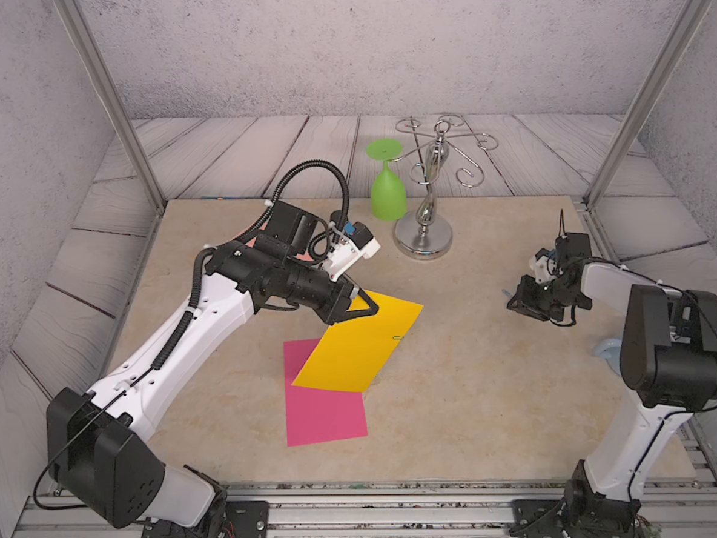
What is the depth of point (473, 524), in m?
0.760
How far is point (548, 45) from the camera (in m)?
0.950
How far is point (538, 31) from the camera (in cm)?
93.3
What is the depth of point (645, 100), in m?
1.019
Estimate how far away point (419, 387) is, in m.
0.904
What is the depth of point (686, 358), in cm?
52.2
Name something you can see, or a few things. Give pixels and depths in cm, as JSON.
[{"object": "silver metal hanger stand", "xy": [449, 133], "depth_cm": 92.5}, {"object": "green plastic wine glass", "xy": [388, 203], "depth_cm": 101.6}]
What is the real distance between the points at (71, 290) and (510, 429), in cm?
87.4
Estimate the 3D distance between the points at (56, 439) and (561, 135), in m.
1.146
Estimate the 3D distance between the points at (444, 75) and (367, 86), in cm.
17.1
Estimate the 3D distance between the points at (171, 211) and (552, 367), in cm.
99.6
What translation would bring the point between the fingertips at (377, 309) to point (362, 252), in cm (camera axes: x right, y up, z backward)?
-2.5, 9.1, 5.1
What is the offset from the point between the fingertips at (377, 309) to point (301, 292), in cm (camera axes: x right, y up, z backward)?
-10.9, 3.9, 8.6
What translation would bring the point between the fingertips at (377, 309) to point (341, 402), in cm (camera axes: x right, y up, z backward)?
-6.1, -20.8, -17.1
